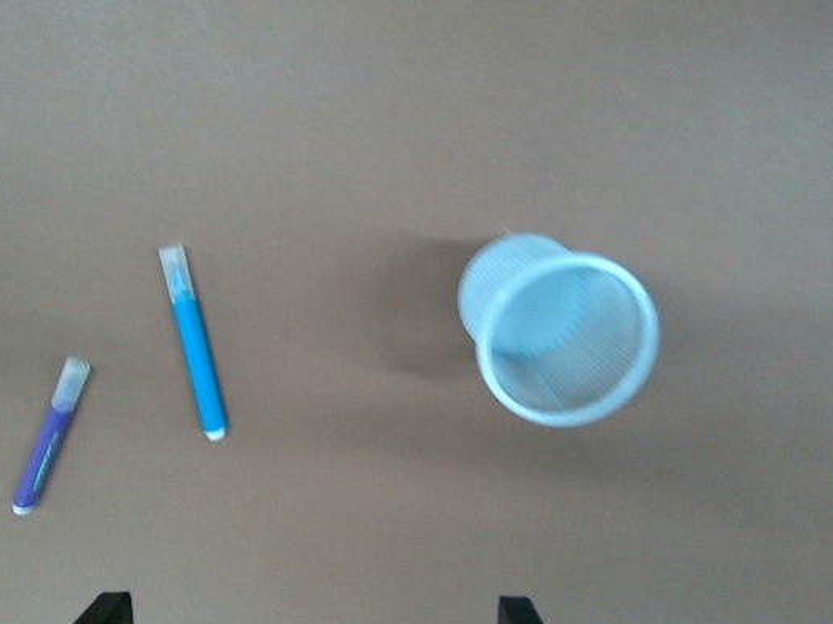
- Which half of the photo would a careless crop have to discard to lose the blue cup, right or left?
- Right
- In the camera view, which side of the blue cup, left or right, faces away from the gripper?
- Right
